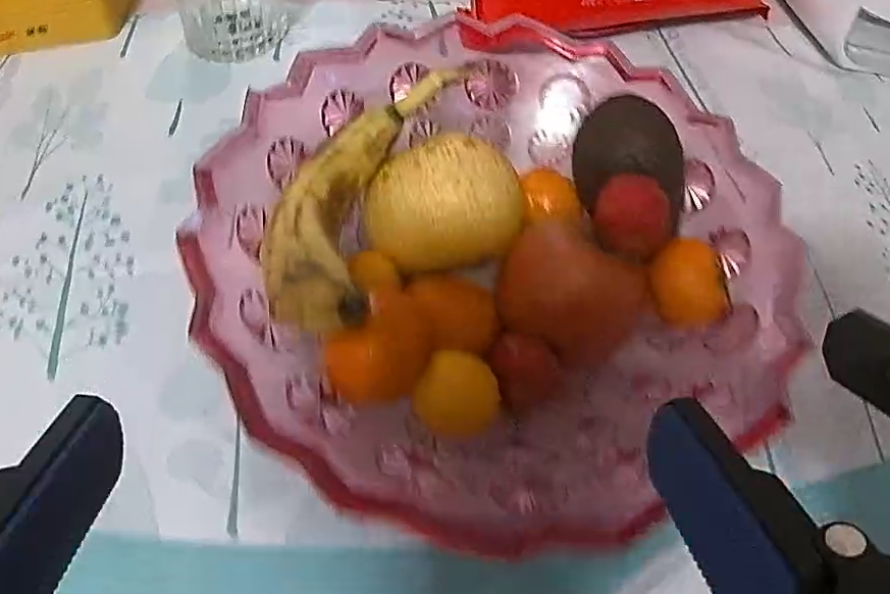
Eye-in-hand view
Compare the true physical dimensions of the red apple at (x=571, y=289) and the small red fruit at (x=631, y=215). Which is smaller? small red fruit
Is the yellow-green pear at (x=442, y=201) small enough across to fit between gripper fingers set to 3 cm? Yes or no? No
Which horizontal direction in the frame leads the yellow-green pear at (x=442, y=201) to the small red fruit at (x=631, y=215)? right
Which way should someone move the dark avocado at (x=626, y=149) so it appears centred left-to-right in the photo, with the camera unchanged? left
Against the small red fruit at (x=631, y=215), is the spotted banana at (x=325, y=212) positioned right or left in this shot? left
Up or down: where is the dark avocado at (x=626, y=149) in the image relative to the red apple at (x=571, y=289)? up
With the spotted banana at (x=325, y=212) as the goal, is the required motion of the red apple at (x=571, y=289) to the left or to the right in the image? left
